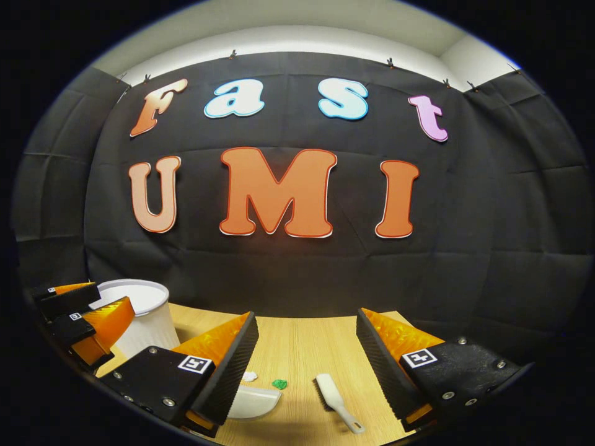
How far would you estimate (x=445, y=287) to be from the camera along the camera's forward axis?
2.046 feet

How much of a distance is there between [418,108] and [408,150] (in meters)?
0.298

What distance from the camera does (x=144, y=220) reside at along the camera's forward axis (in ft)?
1.709

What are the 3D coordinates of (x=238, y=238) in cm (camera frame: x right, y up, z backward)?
(-17.3, -5.2, -56.2)

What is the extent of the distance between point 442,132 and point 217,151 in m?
0.932

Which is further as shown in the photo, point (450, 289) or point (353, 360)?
point (450, 289)

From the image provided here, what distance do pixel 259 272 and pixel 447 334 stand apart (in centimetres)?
93.4

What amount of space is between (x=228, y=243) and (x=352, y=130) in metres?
0.567

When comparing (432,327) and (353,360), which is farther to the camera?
(432,327)

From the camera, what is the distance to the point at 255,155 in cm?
52.9

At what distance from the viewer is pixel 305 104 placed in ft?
1.815

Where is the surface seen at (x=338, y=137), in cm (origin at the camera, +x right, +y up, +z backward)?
(12.8, 30.9, -57.0)

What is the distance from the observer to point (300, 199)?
55.9 centimetres

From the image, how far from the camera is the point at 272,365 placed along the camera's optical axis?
15.15 inches

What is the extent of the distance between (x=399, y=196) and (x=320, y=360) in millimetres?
629

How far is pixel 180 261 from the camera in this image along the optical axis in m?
0.572

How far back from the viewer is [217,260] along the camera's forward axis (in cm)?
57.5

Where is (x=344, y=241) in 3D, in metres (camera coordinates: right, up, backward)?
(0.146, -0.063, -0.598)

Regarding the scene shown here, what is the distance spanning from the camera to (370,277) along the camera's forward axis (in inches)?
24.70

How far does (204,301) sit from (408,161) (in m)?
0.935
